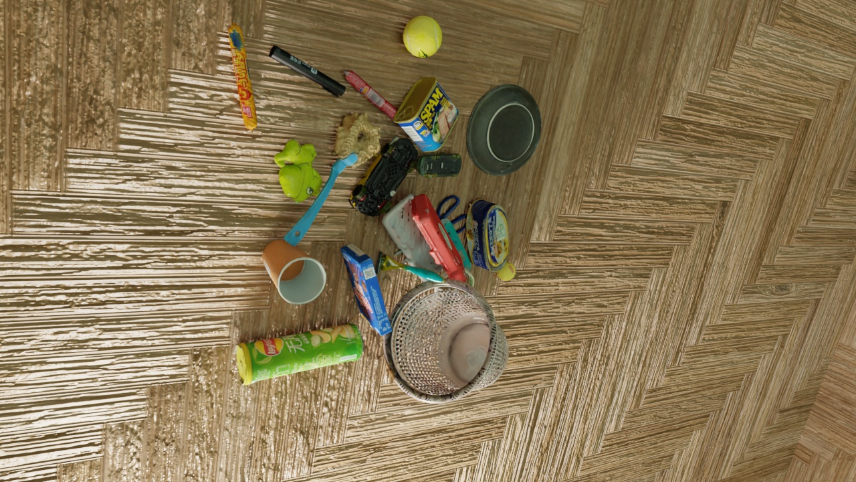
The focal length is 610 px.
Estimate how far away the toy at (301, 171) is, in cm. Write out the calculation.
Edges: (290, 139), (303, 201)
True size ≈ 10.2 cm
Apparent size = sqrt((303 - 290)^2 + (201 - 139)^2) = 63 px
Depth = focal length * true size / apparent size = 610 * 10.2 / 63 = 98.8 cm
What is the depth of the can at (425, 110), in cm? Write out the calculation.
Edges: (408, 90), (448, 134)
True size ≈ 10.3 cm
Apparent size = sqrt((448 - 408)^2 + (134 - 90)^2) = 59 px
Depth = focal length * true size / apparent size = 610 * 10.3 / 59 = 106.5 cm
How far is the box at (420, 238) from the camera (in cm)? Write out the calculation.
Edges: (406, 196), (464, 282)
True size ≈ 19.2 cm
Apparent size = sqrt((464 - 406)^2 + (282 - 196)^2) = 104 px
Depth = focal length * true size / apparent size = 610 * 19.2 / 104 = 112.6 cm
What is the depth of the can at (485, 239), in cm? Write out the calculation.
Edges: (487, 201), (487, 270)
True size ≈ 13.8 cm
Apparent size = 270 - 201 = 69 px
Depth = focal length * true size / apparent size = 610 * 13.8 / 69 = 122.0 cm
